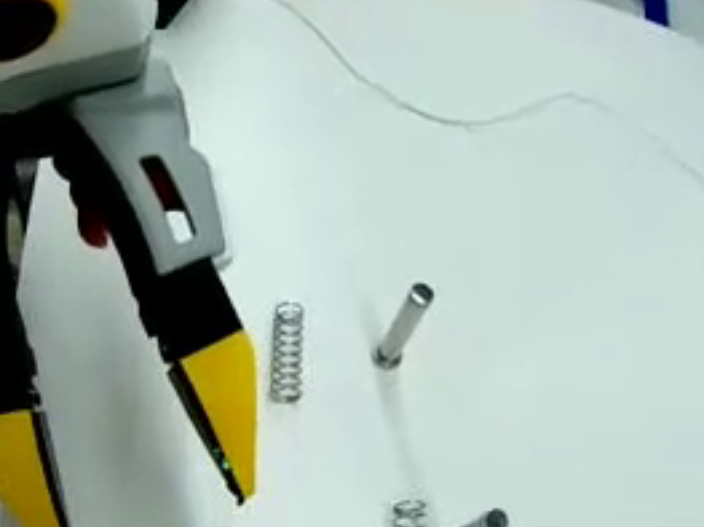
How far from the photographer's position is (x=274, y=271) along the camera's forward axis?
12.44 inches

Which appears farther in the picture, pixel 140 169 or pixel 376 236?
pixel 376 236

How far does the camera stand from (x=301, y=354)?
0.281 meters

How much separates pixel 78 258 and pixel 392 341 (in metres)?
0.179

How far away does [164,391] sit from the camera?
255mm

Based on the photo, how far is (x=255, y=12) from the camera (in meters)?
0.520

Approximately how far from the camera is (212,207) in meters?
0.150

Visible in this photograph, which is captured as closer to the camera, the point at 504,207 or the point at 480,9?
the point at 504,207

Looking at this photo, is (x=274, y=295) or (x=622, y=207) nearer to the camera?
(x=274, y=295)

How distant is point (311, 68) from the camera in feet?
1.525

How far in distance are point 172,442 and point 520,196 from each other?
303mm

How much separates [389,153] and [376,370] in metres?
0.179

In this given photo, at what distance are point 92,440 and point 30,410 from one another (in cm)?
12.3

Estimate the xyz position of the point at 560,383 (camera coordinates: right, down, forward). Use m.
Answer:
(0.126, 0.066, 0.314)

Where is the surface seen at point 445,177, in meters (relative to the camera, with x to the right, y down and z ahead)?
(0.069, -0.062, 0.404)

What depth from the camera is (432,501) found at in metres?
0.252

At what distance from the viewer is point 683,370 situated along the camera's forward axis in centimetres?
34.8

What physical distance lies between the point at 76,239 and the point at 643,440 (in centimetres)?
36.4

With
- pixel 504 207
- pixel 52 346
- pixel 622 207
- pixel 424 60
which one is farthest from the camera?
pixel 424 60

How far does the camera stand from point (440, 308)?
32.7 centimetres

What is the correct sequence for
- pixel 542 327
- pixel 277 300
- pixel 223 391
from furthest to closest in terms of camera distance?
pixel 542 327, pixel 277 300, pixel 223 391

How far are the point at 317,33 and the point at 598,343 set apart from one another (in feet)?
1.199

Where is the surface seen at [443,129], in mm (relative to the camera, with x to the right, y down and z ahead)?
(76, -106, 444)
